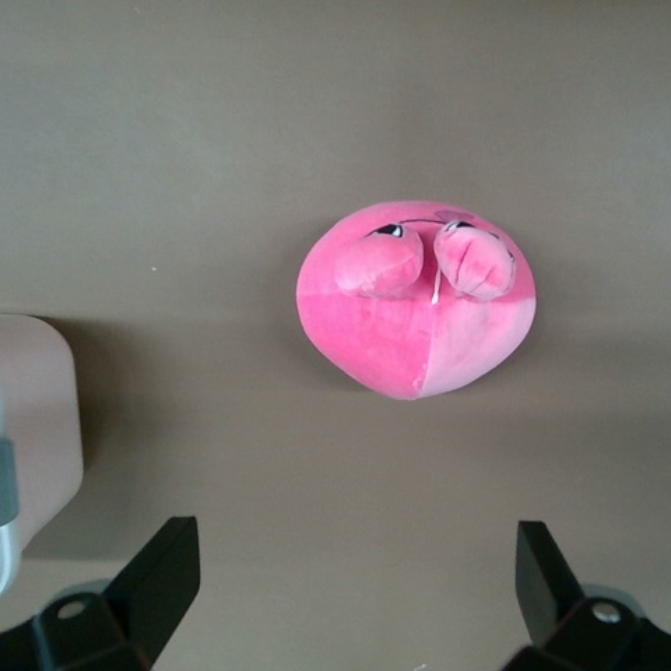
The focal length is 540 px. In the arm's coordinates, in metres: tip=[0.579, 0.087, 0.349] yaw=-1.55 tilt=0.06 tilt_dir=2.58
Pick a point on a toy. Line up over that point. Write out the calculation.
Toy: pixel (459, 318)
Going straight down, the gripper lands at: (391, 368)
Gap right in the image ~ 0.047 m
Gap up in the image ~ 0.037 m
Image right, in the arm's axes = (cos(yaw), sin(yaw)) = (cos(-1.55), sin(-1.55)) = (0.021, -1.000)
Image up, in the arm's axes = (-sin(yaw), cos(yaw)) = (1.000, 0.021)
Move = gap right * image right + gap up * image up = 0.047 * (0.021, -1.000) + 0.037 * (1.000, 0.021) = (0.038, -0.046) m
New position = tip + move = (0.579, 0.087) + (0.038, -0.046) = (0.617, 0.041) m
Length of the move = sqrt(0.038**2 + (-0.046)**2) = 0.060 m
Lined up to begin with (within 0.02 m)? 0.060 >= 0.02, so no
